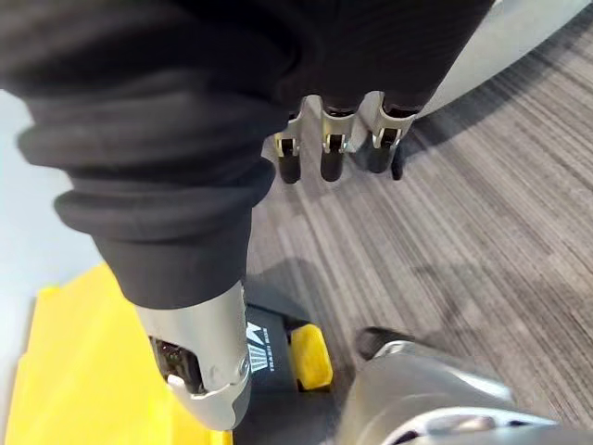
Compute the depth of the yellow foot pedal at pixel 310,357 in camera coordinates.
about 53.3cm

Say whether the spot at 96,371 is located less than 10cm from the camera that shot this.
no

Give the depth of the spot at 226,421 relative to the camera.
about 10.9cm

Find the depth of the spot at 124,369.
about 26.8cm

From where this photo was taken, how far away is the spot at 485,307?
about 49.6cm

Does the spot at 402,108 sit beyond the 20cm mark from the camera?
no

